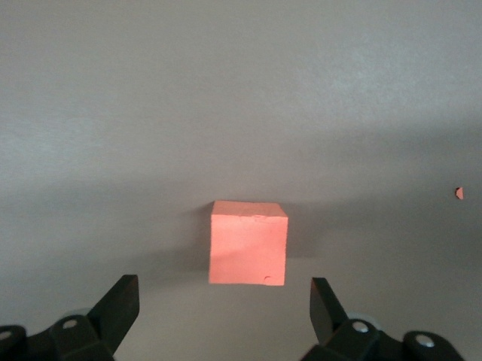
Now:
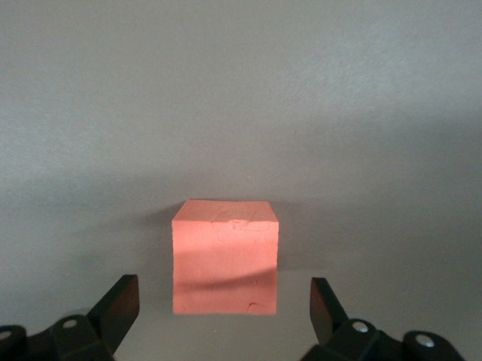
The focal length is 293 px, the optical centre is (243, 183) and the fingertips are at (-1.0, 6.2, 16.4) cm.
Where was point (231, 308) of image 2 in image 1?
[251, 280]
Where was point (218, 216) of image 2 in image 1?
[243, 212]
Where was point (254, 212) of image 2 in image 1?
[268, 210]
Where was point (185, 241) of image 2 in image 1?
[220, 229]
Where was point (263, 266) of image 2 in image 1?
[276, 249]
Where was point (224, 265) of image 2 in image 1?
[248, 248]
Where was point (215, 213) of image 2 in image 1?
[240, 210]
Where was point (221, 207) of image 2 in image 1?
[243, 206]
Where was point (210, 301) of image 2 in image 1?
[236, 274]
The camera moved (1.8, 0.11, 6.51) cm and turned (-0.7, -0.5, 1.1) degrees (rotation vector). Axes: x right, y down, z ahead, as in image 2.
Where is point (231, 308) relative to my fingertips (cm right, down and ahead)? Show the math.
Match in image 1: (251, 280)
Lens distortion: small
Corrected for the turn = (251, 280) rotated by (0.7, 0.5, -1.1) degrees = (255, 276)
Disparity in y = 276 − 308 = -32 px
Pixels from centre = 276 − 183 = 93 px
Depth = (focal length × move down − pixels from centre × move ahead) / disparity = (293 × 0.11 − 93 × 6.51) / (-32) = (32.23 − 605.43) / (-32) = -573.2 / (-32) = 17.9 cm
Right of the camera = (x − centre x) × depth / focal length = (231 − 243) × 17.9 / 293 = -0.7 cm
Down from the camera = (y − centre y) × depth / focal length = (308 − 183) × 17.9 / 293 = 7.6 cm
Offset = (right, down, depth) − fingertips = (-0.7, 7.6, 17.9) − (-1.0, 6.2, 16.4) = (0.3, 1.4, 1.5) cm
Would closing now pinch that exact spot? maybe
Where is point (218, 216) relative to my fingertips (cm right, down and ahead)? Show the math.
Match in image 1: (243, 212)
Lens distortion: small
Corrected for the turn = (243, 212) rotated by (0.7, 0.5, -1.1) degrees = (246, 208)
Disparity in x = 246 − 218 = 28 px
Pixels from centre = 246 − 243 = 3 px
Depth = (focal length × move right − pixels from centre × move ahead) / disparity = (293 × 1.8 − 3 × 6.51) / 28 = (527.4 − 19.53) / 28 = 507.87 / 28 = 18.1 cm
Right of the camera = (x − centre x) × depth / focal length = (218 − 243) × 18.1 / 293 = -1.5 cm
Down from the camera = (y − centre y) × depth / focal length = (216 − 183) × 18.1 / 293 = 2.0 cm
Offset = (right, down, depth) − fingertips = (-1.5, 2.0, 18.1) − (-1.0, 6.2, 16.4) = (-0.5, -4.2, 1.7) cm
Would closing now pinch that exact spot? no
